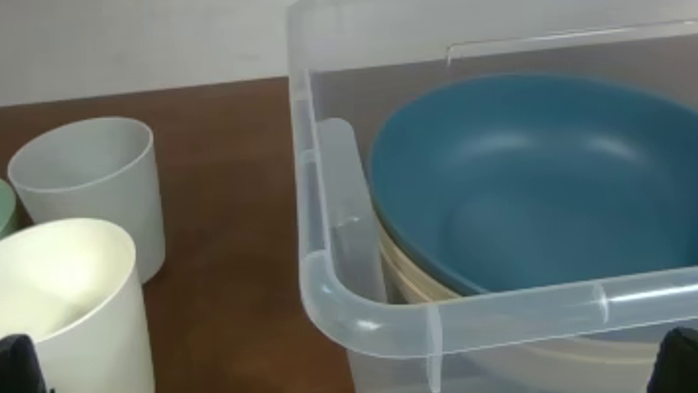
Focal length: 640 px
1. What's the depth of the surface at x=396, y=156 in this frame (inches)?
13.4
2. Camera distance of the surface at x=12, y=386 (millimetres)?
90
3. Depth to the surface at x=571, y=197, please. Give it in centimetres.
36.6
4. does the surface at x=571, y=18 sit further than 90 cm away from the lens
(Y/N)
N
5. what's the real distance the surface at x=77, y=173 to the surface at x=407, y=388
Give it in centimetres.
26.8
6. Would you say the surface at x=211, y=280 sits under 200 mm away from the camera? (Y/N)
N
